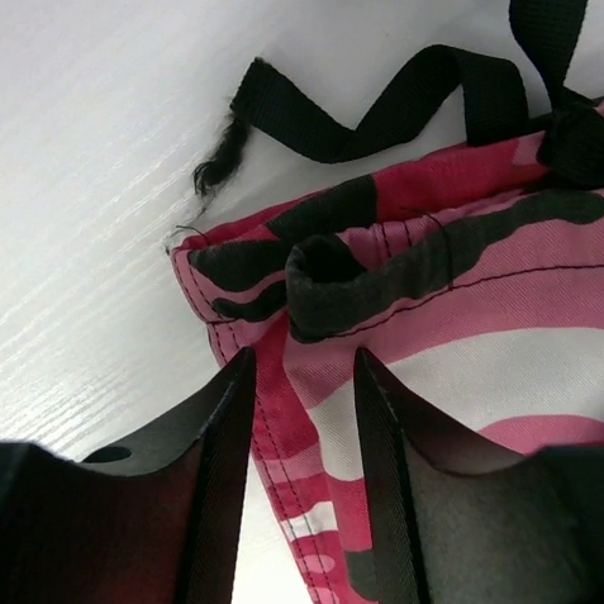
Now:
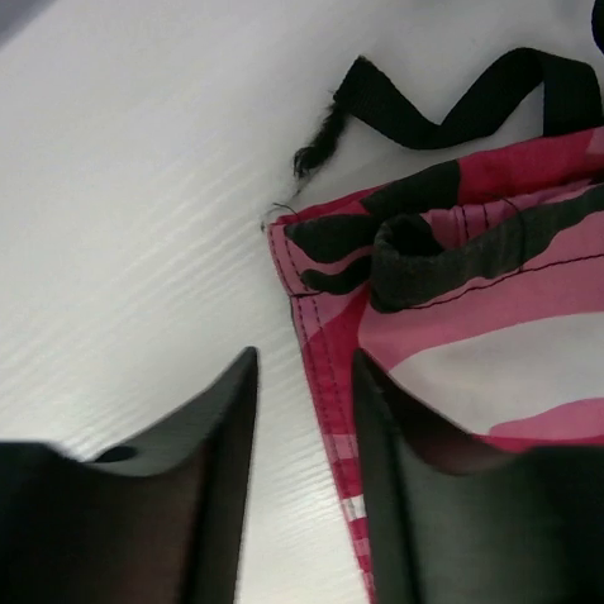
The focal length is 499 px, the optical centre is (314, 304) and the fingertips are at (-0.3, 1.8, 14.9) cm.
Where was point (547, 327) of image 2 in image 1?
[481, 345]
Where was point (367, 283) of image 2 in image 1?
[285, 309]
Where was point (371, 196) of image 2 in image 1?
[279, 218]
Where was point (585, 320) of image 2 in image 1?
[522, 337]
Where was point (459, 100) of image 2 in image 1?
[373, 103]
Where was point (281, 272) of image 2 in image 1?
[191, 300]
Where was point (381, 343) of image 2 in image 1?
[305, 371]
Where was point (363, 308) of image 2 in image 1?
[285, 335]
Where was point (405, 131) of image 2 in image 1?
[314, 141]
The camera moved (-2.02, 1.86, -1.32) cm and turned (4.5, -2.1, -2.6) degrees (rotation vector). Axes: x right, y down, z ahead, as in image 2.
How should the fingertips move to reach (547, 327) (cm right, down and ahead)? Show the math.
In image 1: (481, 345)
Lens distortion: small
With the camera's turn undone = (481, 345) rotated by (-4.5, 2.1, 2.6) degrees = (500, 394)
Disparity in y = 394 - 327 = 67 px
Pixels from centre = 394 - 304 = 90 px
Depth = (focal length * move down - pixels from centre * move ahead) / disparity = (499 * 1.86 - 90 * (-1.32)) / 67 = (928.14 - (-118.8)) / 67 = 1046.94 / 67 = 15.6 cm
Right of the camera = (x - centre x) * depth / focal length = (547 - 314) * 15.6 / 499 = 7.3 cm
Down from the camera = (y - centre y) * depth / focal length = (327 - 304) * 15.6 / 499 = 0.7 cm
From the fingertips = (right, down, depth) - fingertips = (7.3, 0.7, 15.6) - (-0.3, 1.8, 14.9) = (7.6, -1.1, 0.7) cm
Would the fingertips close on that exact spot? no
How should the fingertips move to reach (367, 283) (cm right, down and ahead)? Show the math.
In image 1: (285, 309)
Lens distortion: small
With the camera's turn undone = (285, 309) rotated by (-4.5, 2.1, 2.6) degrees = (302, 347)
Disparity in x = 302 - 367 = -65 px
Pixels from centre = 302 - 314 = -12 px
Depth = (focal length * move right - pixels from centre * move ahead) / disparity = (499 * (-2.02) - (-12) * (-1.32)) / (-65) = (-1007.98 - 15.84) / (-65) = -1023.82 / (-65) = 15.8 cm
Right of the camera = (x - centre x) * depth / focal length = (367 - 314) * 15.8 / 499 = 1.7 cm
Down from the camera = (y - centre y) * depth / focal length = (283 - 304) * 15.8 / 499 = -0.7 cm
From the fingertips = (right, down, depth) - fingertips = (1.7, -0.7, 15.8) - (-0.3, 1.8, 14.9) = (2.0, -2.5, 0.9) cm
Would the fingertips close on that exact spot? no
